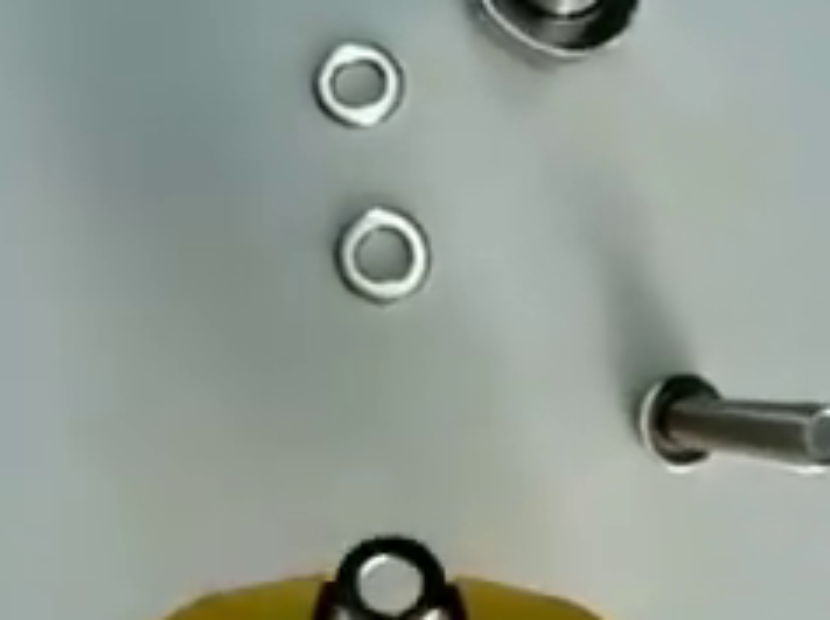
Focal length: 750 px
How wide is the small washer at pixel (383, 288) from the gripper's point of view, in inches? Digits only.
0.7

